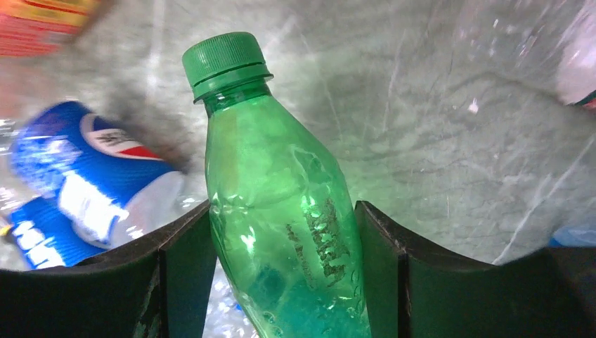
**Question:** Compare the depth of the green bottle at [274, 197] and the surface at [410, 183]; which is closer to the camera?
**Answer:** green bottle at [274, 197]

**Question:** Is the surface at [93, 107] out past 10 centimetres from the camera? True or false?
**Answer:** true

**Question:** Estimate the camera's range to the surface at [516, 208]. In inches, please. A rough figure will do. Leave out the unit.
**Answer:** 6

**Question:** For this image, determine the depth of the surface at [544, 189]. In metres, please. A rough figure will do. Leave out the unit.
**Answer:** 0.15

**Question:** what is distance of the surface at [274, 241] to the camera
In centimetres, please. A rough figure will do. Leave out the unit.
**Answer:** 11

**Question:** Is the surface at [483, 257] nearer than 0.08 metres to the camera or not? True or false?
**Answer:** false

